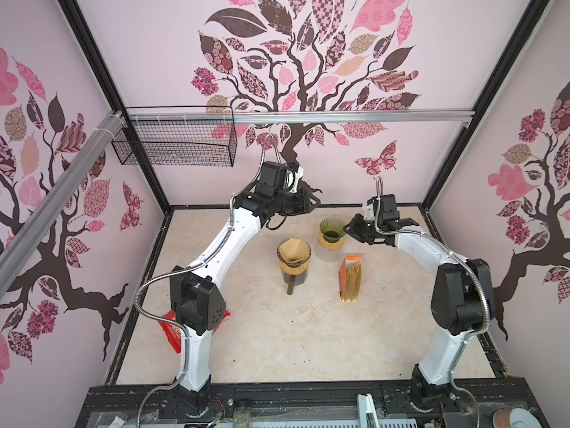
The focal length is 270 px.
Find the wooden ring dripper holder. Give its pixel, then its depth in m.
(294, 271), 0.904 m
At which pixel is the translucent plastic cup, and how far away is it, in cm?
(325, 255), 103.6 cm
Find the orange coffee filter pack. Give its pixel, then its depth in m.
(350, 273), 0.917 m
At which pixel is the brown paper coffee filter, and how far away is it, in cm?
(293, 248), 90.5 cm
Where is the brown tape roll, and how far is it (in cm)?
(519, 426), 66.7 cm
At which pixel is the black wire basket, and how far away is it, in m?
(195, 142), 0.814 m
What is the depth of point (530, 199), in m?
0.763
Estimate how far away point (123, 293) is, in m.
0.947
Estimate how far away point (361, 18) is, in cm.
74.3
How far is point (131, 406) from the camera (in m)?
0.753
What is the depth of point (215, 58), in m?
0.812
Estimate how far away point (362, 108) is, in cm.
95.0
